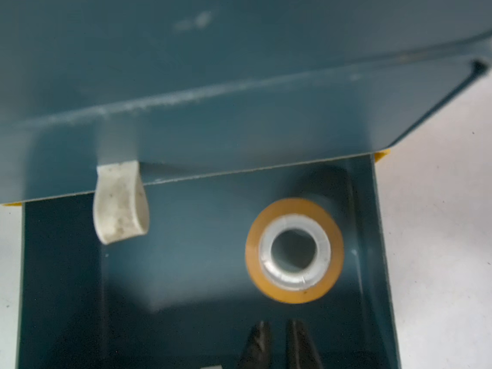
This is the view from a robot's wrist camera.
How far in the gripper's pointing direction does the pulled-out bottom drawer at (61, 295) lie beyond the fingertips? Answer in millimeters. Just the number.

60

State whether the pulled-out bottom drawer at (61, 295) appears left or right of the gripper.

left

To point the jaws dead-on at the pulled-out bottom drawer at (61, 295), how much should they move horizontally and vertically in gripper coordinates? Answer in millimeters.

left: 130 / down: 49

